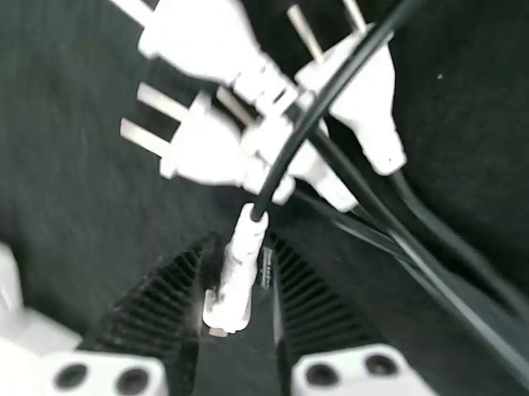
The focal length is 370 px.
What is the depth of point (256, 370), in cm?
15.5
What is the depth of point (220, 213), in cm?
12.7
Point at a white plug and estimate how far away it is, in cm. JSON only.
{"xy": [202, 153], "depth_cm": 10.9}
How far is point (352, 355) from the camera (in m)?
0.077
